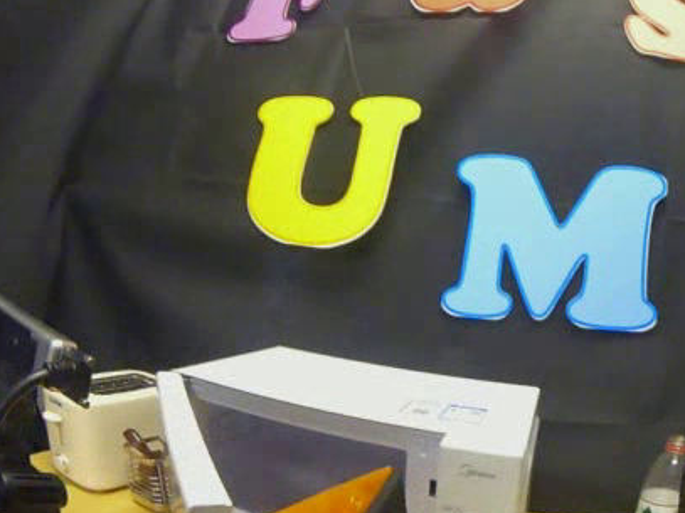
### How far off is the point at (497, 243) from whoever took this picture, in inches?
about 32.9 in

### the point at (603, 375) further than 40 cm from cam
yes

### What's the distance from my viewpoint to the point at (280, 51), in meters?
about 1.065 m

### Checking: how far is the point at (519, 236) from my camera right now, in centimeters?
about 82.4 cm

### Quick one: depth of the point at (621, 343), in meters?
about 0.737 m

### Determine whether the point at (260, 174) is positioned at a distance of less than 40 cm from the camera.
no

